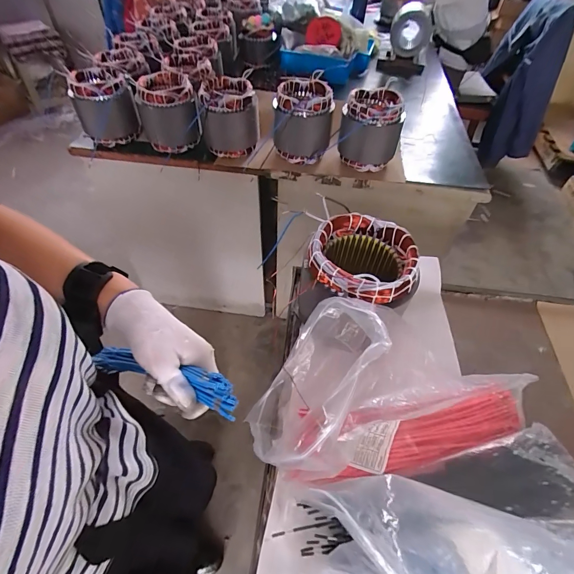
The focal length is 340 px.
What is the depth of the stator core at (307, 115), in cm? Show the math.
Opposite edges: (303, 77), (303, 165)
Physical size ≈ 23.4 cm
Size in the image = 165 - 77 = 88 px
Depth = focal length × physical size / size in the image = 340 × 23.4 / 88 = 90.4 cm
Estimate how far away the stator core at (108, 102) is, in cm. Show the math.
Opposite edges: (92, 67), (114, 147)
Physical size ≈ 23.4 cm
Size in the image = √((114 - 92)² + (147 - 67)²) = 83 px
Depth = focal length × physical size / size in the image = 340 × 23.4 / 83 = 95.9 cm
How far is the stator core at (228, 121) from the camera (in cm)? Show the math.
Opposite edges: (228, 76), (228, 158)
Physical size ≈ 22.3 cm
Size in the image = 158 - 76 = 82 px
Depth = focal length × physical size / size in the image = 340 × 22.3 / 82 = 92.5 cm
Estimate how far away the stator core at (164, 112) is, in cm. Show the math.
Opposite edges: (167, 70), (167, 153)
Physical size ≈ 23.1 cm
Size in the image = 153 - 70 = 83 px
Depth = focal length × physical size / size in the image = 340 × 23.1 / 83 = 94.6 cm
